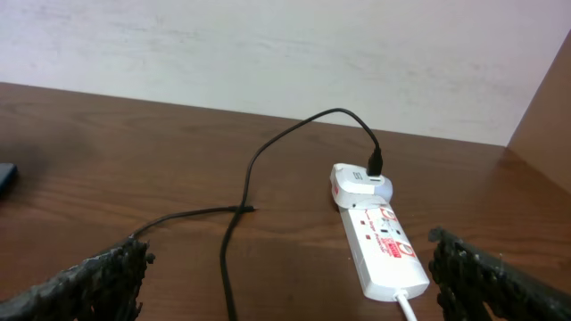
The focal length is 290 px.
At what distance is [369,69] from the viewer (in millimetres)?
549

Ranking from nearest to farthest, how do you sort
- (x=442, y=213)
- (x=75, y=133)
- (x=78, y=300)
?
1. (x=78, y=300)
2. (x=442, y=213)
3. (x=75, y=133)

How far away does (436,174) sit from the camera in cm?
48.5

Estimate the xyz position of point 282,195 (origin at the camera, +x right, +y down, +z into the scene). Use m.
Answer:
(-0.001, 0.048, 0.384)

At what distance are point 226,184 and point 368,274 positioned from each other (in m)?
0.21

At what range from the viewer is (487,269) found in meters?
0.07

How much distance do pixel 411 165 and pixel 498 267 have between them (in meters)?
0.46

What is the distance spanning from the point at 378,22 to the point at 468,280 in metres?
0.52

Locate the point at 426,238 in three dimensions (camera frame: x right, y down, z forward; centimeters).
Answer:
(17.4, 9.6, 34.8)

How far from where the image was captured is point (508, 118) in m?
0.59

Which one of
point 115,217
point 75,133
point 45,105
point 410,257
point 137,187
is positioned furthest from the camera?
point 45,105

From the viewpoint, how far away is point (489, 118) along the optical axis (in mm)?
595

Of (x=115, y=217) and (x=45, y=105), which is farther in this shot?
(x=45, y=105)

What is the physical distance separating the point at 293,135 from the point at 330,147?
74 millimetres

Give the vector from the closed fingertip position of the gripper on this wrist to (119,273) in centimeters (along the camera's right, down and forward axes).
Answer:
(-4.5, -0.3, -1.6)

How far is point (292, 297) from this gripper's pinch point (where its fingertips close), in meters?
0.19

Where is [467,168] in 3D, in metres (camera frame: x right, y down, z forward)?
(0.334, 0.016, 0.518)

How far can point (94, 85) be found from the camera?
22.48 inches

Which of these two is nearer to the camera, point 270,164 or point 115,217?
point 115,217

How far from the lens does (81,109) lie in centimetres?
51.7

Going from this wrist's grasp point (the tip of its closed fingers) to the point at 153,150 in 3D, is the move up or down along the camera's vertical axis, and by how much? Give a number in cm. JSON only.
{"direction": "up", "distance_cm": 4.8}

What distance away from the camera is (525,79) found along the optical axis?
55.5 cm

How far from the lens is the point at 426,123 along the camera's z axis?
604 millimetres

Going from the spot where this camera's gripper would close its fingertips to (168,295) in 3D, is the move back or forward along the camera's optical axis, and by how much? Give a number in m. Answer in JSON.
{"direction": "forward", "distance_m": 0.153}

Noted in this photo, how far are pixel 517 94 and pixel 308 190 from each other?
49.2 centimetres

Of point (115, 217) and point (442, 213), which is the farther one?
point (442, 213)

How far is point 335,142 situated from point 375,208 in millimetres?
220
